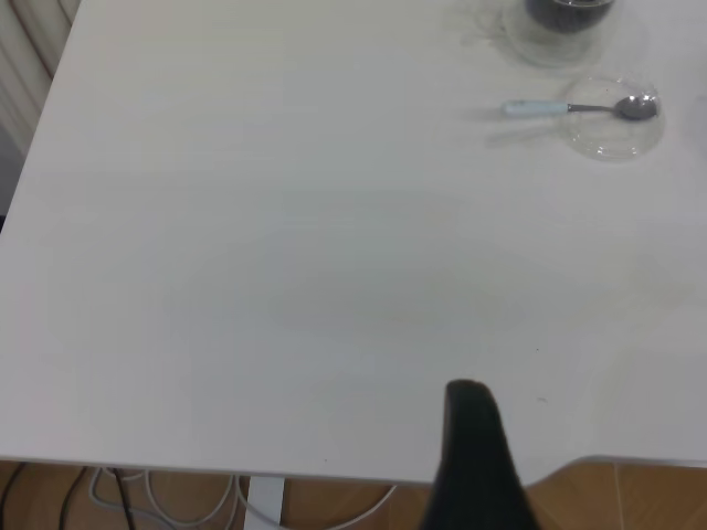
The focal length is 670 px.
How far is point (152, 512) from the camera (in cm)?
127.5
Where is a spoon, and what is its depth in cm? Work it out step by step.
Pixel: (634, 107)
Edges: (505, 113), (657, 107)
Apparent size = √((657 - 505)² + (113 - 107)²) = 152 px
Physical size ≈ 12.5 cm
Distance = focal length × physical size / apparent size = 670 × 12.5 / 152 = 55.1 cm
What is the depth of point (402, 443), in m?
0.46
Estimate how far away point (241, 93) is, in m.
0.59
